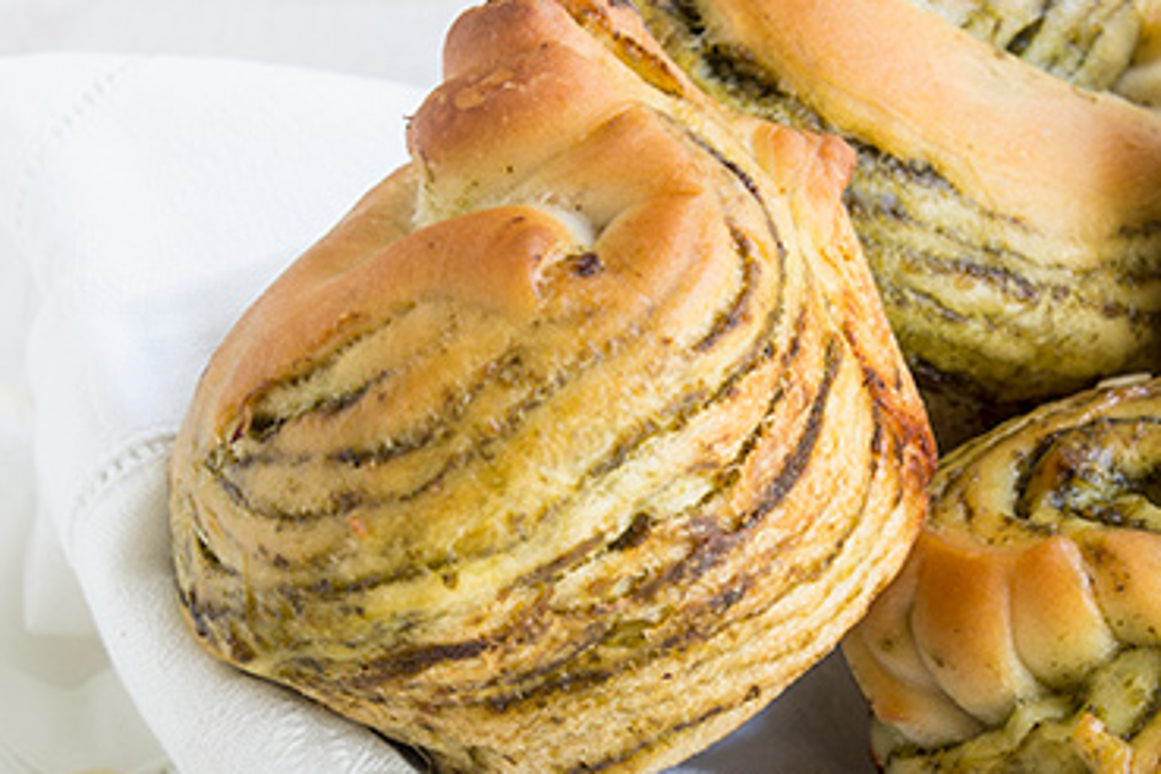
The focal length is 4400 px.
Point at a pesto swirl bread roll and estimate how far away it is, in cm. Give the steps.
Position in the image: (558, 423)
Opposite edges: (391, 737), (718, 114)
Size in pixels = √((718 - 391)² + (737 - 114)²) = 704 px
Real size ≈ 6.4 cm
Distance from the camera = focal length · real size / size in pixels = 4400 · 6.4 / 704 = 40.0 cm
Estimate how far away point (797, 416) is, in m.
0.393
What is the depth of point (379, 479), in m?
0.395
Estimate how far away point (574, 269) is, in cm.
39.0
